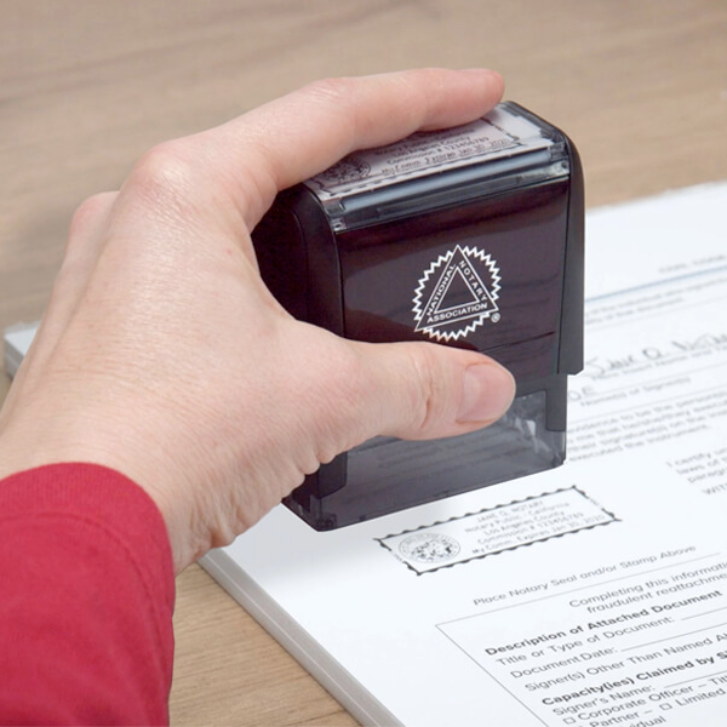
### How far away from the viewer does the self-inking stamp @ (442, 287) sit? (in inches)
17.5

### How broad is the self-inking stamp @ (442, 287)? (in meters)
0.073

